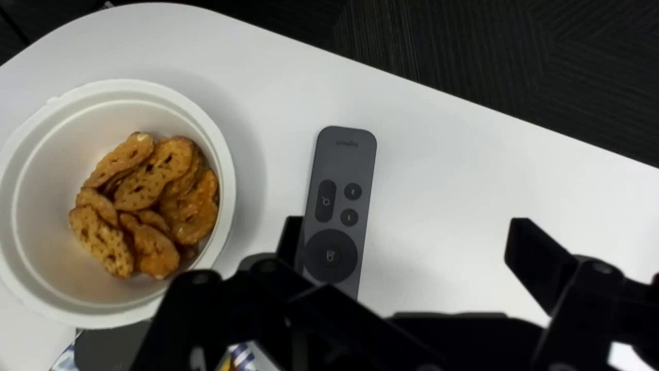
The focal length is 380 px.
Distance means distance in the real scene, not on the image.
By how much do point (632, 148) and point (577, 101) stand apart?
7.79 inches

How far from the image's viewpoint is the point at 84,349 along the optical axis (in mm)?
241

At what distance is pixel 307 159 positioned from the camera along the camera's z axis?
0.953 feet

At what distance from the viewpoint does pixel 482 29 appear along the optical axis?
3.759 feet

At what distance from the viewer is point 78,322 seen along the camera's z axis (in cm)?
21.8

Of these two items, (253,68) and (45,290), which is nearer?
(45,290)

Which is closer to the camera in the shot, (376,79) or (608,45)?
(376,79)

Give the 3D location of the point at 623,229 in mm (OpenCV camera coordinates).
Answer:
(215, 31, 279)

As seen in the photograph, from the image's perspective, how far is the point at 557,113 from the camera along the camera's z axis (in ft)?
3.579

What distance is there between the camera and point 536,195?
0.930 feet

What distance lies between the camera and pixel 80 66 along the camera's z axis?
12.06 inches

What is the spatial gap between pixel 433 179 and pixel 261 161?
0.132 meters

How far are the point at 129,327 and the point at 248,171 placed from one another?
13.1 centimetres

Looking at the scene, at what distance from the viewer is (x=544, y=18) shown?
3.780 feet

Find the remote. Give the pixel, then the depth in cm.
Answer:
(342,165), 28.5 cm

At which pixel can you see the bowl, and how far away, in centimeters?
(56, 154), 25.7 centimeters

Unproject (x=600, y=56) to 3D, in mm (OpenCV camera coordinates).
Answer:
(800, -387, 1125)

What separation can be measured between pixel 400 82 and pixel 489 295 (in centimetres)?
17.4

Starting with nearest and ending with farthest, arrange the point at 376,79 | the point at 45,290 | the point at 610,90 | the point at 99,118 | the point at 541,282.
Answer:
the point at 541,282, the point at 45,290, the point at 99,118, the point at 376,79, the point at 610,90
